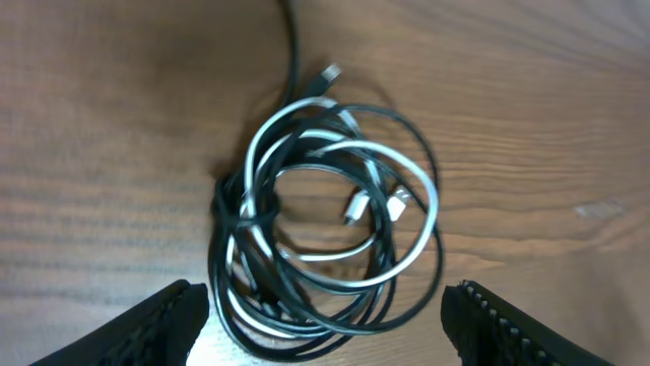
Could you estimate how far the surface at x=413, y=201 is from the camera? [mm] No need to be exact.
250
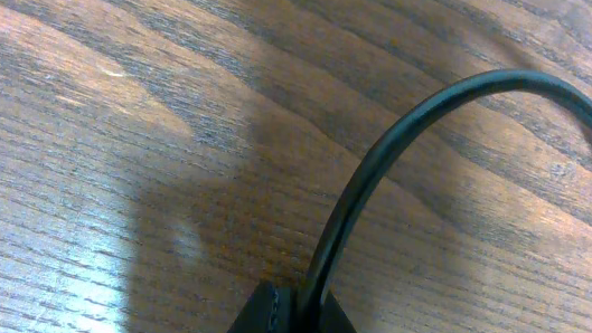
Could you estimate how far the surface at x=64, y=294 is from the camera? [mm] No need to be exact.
89
